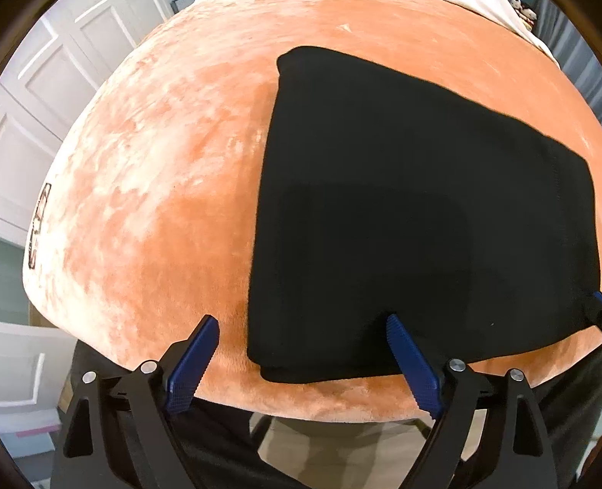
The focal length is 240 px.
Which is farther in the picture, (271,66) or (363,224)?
(271,66)

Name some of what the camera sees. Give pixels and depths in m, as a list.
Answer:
- orange plush blanket (156, 196): 0.172 m

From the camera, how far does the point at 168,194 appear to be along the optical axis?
0.561ft

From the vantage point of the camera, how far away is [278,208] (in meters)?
0.133

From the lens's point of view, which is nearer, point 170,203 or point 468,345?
point 468,345

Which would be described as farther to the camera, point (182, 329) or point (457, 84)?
point (457, 84)

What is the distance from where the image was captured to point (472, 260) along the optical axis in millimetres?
126

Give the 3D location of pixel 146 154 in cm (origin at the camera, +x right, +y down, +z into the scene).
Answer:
(-15.4, -9.1, 19.1)

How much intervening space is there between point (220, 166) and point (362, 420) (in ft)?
0.714

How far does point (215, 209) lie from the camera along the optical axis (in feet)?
0.539

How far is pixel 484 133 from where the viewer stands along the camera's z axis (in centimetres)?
14.2

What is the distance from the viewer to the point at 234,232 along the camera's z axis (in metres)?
0.158

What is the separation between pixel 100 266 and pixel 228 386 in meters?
0.152

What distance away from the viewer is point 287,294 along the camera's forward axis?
0.125 m

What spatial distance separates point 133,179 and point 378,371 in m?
0.254

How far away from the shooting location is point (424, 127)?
14.0 cm

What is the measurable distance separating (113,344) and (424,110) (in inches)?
12.21

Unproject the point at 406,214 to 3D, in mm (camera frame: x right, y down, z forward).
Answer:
(62, -18, 130)
